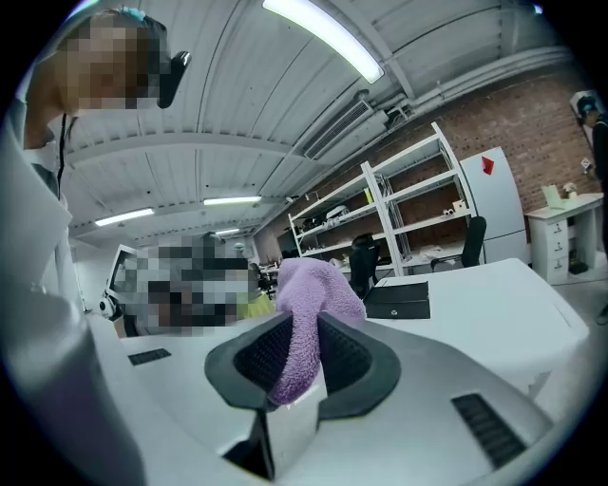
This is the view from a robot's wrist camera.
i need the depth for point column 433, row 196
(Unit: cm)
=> Around 164.1 centimetres
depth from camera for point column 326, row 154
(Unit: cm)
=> Around 230.1 centimetres
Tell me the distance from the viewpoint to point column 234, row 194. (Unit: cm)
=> Around 337.5 centimetres
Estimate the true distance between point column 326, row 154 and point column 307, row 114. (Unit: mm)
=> Around 766 millimetres
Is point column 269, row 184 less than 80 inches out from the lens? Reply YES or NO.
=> NO
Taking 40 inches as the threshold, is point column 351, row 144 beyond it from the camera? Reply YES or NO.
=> YES
